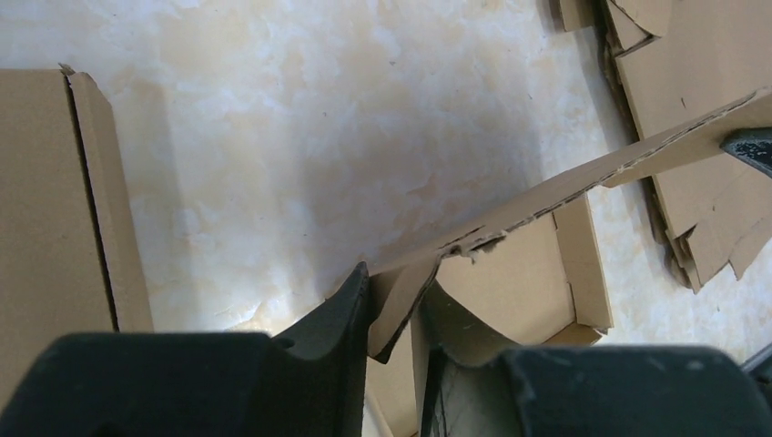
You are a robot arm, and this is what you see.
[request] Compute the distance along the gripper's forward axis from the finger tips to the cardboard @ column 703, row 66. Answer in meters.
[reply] 0.285 m.
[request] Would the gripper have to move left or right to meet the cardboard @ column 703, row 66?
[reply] Right.
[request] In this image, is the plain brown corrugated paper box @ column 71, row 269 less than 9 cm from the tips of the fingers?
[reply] No.
